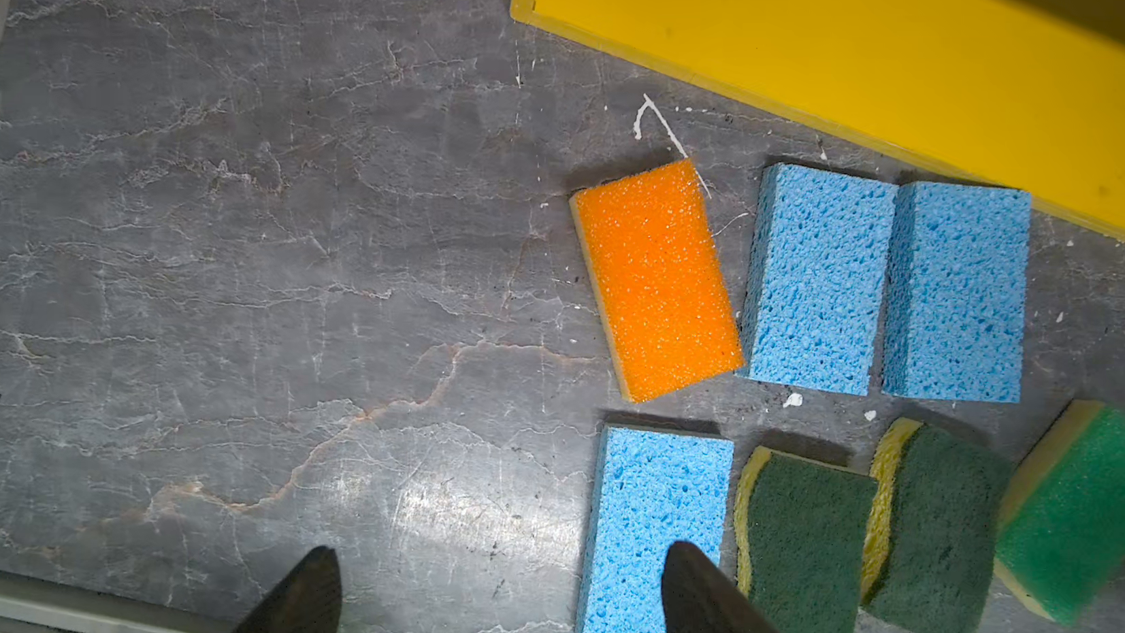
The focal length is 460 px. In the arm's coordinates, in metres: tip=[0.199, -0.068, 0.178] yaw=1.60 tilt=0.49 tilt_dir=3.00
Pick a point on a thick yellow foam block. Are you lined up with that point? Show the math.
Thick yellow foam block: pixel (996, 79)
Where the gripper would land: (473, 417)
Error right in the picture ≈ 0.318 m
Error up in the picture ≈ 0.186 m
Picture right, in the arm's axes = (cos(yaw), sin(yaw)) = (cos(1.60), sin(1.60)) = (-0.029, 1.000)
Picture up, in the arm's axes = (-sin(yaw), cos(yaw)) = (-1.000, -0.029)
Move = error right * picture right + error up * picture up = 0.318 * (-0.029, 1.000) + 0.186 * (-1.000, -0.029) = (-0.195, 0.313) m
Goal = tip + move = (0.199, -0.068) + (-0.195, 0.313) = (0.004, 0.245) m
Distance to move = sqrt((-0.195)^2 + 0.313^2) = 0.369 m
Lined up (within 0.02 m)? 0.369 >= 0.02, so no
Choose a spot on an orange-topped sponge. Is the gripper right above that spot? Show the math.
Orange-topped sponge: pixel (642, 224)
Where the gripper would land: (473, 417)
Error right in the picture ≈ 0.092 m
Error up in the picture ≈ 0.100 m
Picture right, in the arm's axes = (cos(yaw), sin(yaw)) = (cos(1.60), sin(1.60)) = (-0.029, 1.000)
Picture up, in the arm's axes = (-sin(yaw), cos(yaw)) = (-1.000, -0.029)
Move = error right * picture right + error up * picture up = 0.092 * (-0.029, 1.000) + 0.100 * (-1.000, -0.029) = (-0.103, 0.089) m
Goal = tip + move = (0.199, -0.068) + (-0.103, 0.089) = (0.096, 0.021) m
Distance to move = sqrt((-0.103)^2 + 0.089^2) = 0.136 m
Lined up (within 0.02 m)? 0.136 >= 0.02, so no
